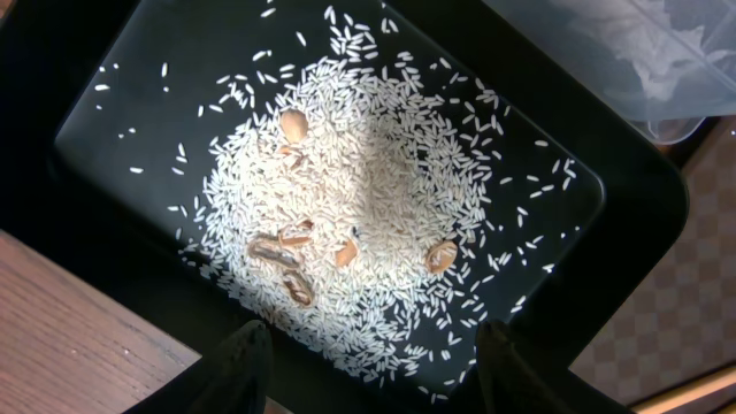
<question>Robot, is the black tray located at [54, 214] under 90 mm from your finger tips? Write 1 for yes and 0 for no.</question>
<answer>0</answer>
